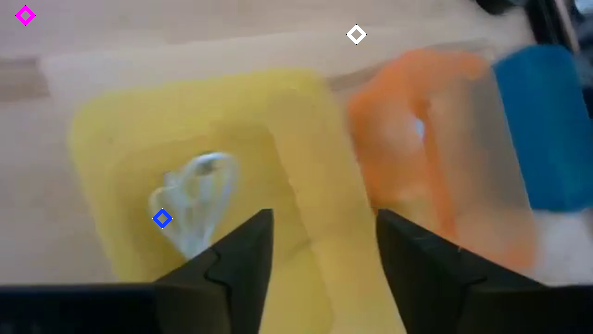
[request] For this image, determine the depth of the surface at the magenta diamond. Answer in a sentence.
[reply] The surface at the magenta diamond sits about 6.6 inches away.
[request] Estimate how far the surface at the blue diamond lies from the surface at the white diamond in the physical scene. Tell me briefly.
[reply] approx 9.5 inches
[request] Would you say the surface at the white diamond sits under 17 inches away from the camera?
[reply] Yes.
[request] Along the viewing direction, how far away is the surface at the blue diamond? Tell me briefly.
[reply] Depth: 6.3 inches.
